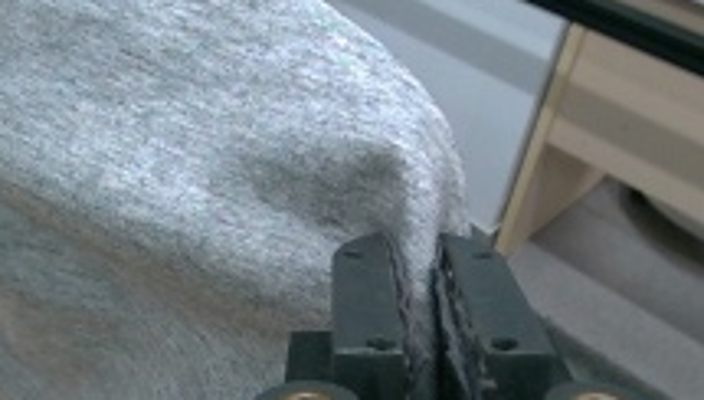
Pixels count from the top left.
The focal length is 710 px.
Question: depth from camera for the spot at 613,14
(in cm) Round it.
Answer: 90

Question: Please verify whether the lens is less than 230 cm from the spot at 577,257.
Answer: Yes.

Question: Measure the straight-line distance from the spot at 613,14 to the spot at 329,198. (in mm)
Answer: 882

